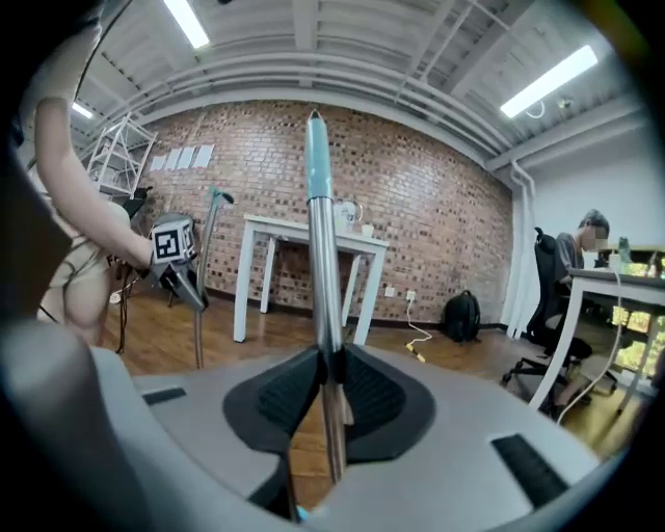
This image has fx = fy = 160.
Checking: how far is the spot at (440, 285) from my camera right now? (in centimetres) 154.5 centimetres.
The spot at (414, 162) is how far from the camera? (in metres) 1.474 metres.
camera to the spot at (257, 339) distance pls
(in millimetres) 923 millimetres.
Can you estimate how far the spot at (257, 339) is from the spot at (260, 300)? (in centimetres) 53.3 centimetres.
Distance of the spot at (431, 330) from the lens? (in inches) 59.7 inches.
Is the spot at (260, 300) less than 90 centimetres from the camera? No.
